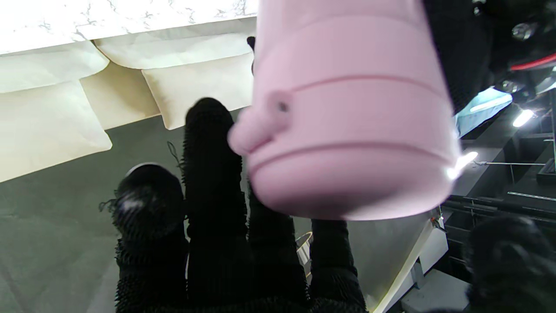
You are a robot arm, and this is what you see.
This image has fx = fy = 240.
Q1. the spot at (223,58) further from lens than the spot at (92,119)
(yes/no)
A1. yes

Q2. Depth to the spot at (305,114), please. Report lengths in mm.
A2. About 78 millimeters.

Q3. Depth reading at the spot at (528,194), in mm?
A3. Its depth is about 2952 millimeters.

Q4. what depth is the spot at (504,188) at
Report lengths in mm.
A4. Roughly 3187 millimeters from the viewpoint.

